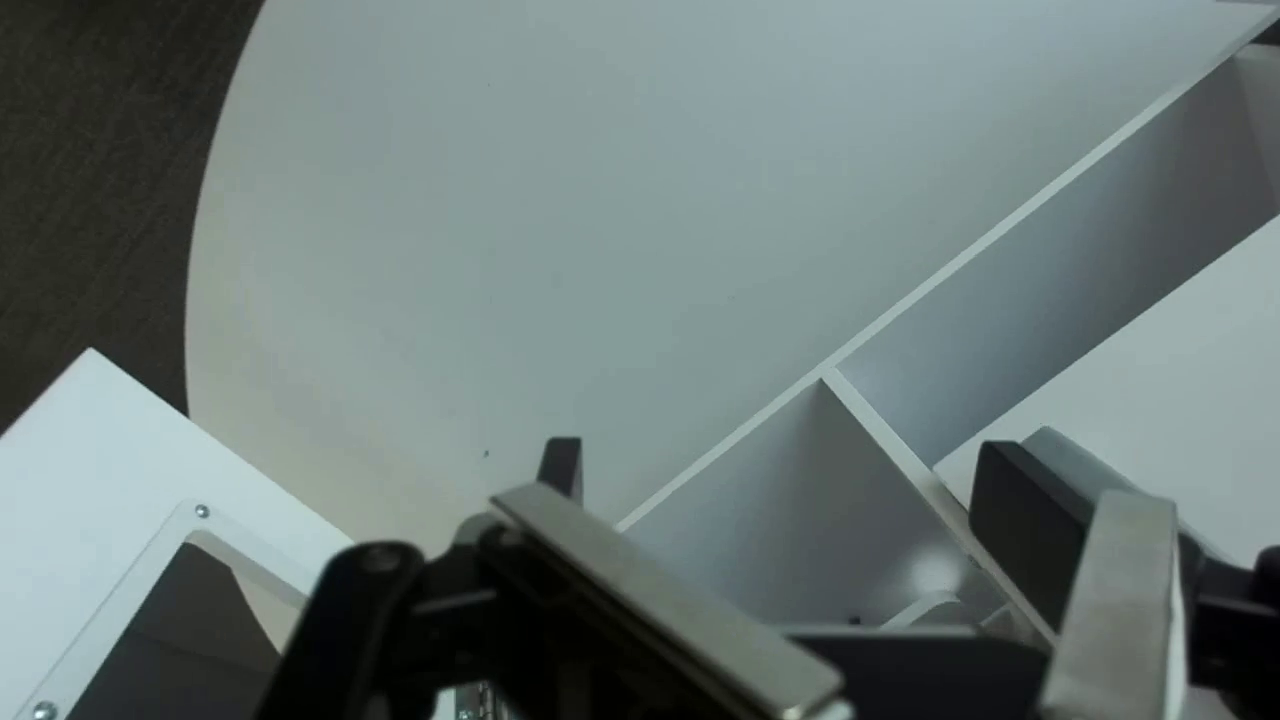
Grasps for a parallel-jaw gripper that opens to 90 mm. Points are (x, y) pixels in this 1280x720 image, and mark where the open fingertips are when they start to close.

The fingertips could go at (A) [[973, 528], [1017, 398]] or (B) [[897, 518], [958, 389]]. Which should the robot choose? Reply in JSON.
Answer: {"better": "B", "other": "misses"}

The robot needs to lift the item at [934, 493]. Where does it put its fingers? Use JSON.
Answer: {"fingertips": [[882, 461], [966, 459]]}

